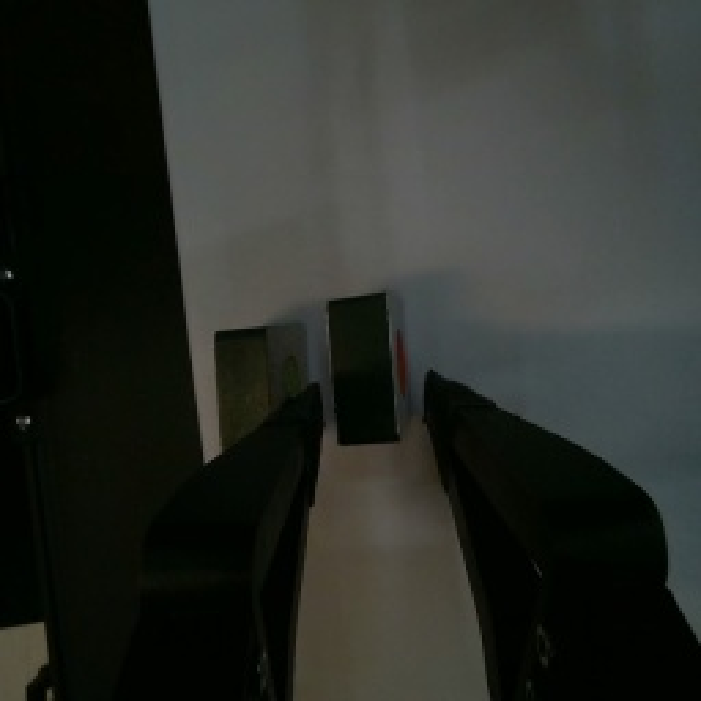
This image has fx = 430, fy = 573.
which nearer the spot at [362, 409] or the spot at [488, 283] = spot at [362, 409]
the spot at [360, 264] compared to the spot at [343, 351], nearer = spot at [343, 351]
sensor-to-spot at [319, 606] distance (centimeters) = 18.5
